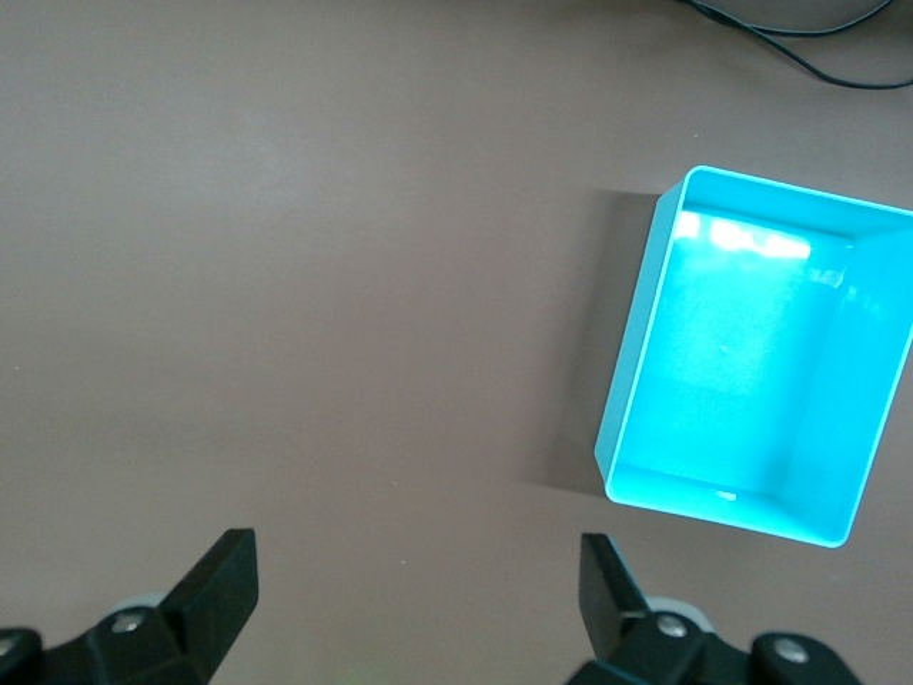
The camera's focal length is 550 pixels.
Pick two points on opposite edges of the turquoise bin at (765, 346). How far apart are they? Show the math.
Actual span ≈ 31.9 cm
Opposite edges: (720, 523), (804, 188)
Apparent span = √((804 - 720)² + (523 - 188)²) = 345 px
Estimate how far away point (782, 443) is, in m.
0.616
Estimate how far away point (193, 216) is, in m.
0.607
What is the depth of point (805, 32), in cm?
56.6
